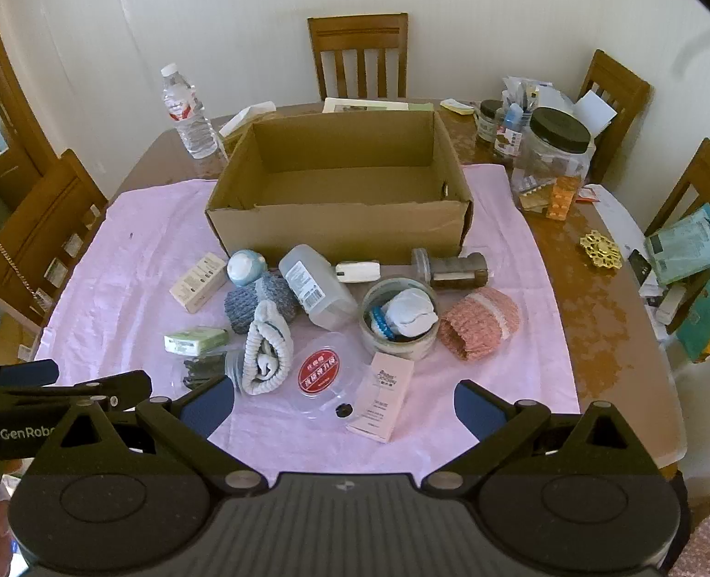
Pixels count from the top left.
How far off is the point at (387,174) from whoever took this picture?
20.7 inches
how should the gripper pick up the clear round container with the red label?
grip it gently by its sides, since thin clear plastic could flex or slip if squeezed too hard.
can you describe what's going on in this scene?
a two-fingered gripper is facing a table partly covered by a pale pinkish cloth, with an open cardboard box toward the back. a mix of containers, small boxes and soft fabric items is spread out in front of the box. wooden chairs stand around the table, and more clutter sits along its far edges.
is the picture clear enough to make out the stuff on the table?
yes, it's evenly lit and mostly sharp, though the small print on the packages is hard to read.
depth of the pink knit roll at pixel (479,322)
12.8 inches
